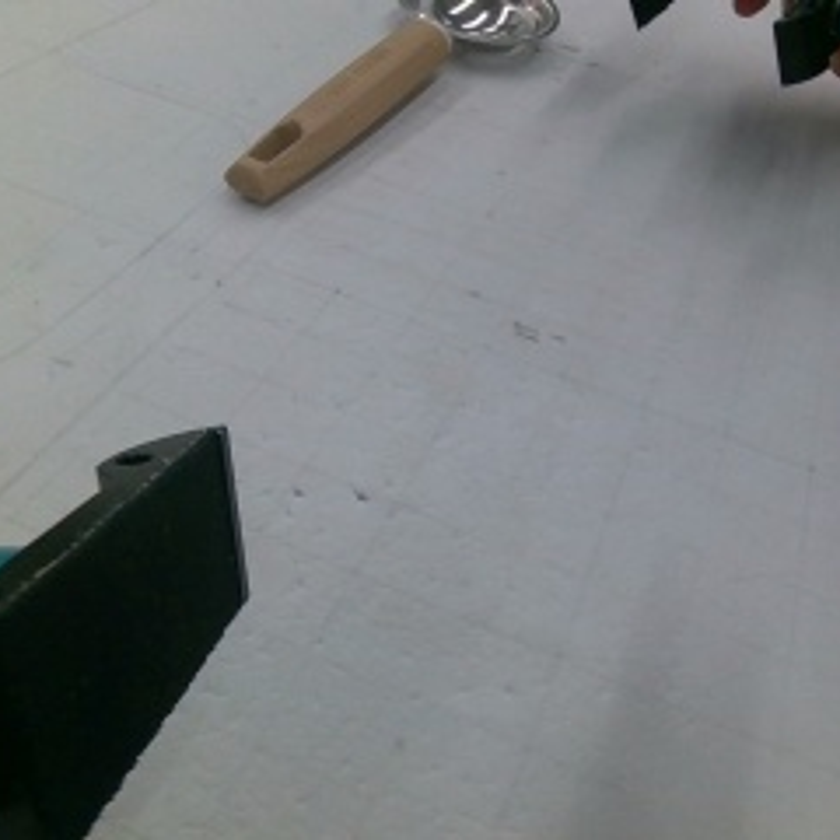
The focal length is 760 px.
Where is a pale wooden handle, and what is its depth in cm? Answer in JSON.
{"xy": [390, 71], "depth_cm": 27.9}
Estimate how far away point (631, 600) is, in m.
0.17
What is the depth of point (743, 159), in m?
0.32
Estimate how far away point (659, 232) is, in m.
0.27
